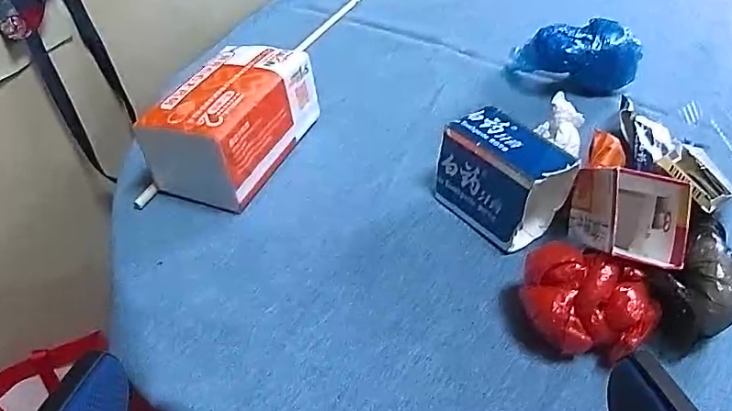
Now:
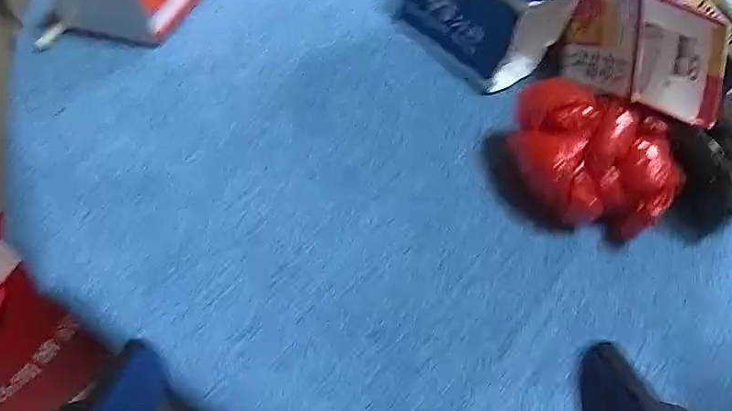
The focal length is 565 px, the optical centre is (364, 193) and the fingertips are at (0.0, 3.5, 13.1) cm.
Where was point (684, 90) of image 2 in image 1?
[660, 240]
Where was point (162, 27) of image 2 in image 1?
[242, 199]
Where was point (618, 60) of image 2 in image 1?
[602, 223]
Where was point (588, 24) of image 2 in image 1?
[584, 193]
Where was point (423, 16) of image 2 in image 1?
[455, 191]
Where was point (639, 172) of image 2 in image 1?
[619, 311]
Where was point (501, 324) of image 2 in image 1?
out of view
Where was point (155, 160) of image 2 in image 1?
[240, 309]
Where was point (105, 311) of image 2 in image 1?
out of view
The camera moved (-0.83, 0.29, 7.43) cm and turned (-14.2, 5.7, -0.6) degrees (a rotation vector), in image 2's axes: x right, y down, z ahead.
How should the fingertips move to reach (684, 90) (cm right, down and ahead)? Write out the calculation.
Same point in image 1: (660, 240)
Lens distortion: too large to triangulate
Depth ≈ 20.9 cm
Right of the camera ≈ 13.6 cm
Down from the camera ≈ -4.4 cm
Offset = (right, down, depth) − fingertips = (13.6, -4.4, 20.9) − (0.0, 3.5, 13.1) = (13.6, -7.9, 7.8) cm
If I closed now, would that point be between the fingertips? no
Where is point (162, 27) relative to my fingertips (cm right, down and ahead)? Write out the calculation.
Same point in image 1: (242, 199)
Lens distortion: too large to triangulate
Depth ≈ 30.4 cm
Right of the camera ≈ -11.8 cm
Down from the camera ≈ -9.6 cm
Offset = (right, down, depth) − fingertips = (-11.8, -9.6, 30.4) − (0.0, 3.5, 13.1) = (-11.8, -13.1, 17.3) cm
If I closed now, would that point be between the fingertips? no
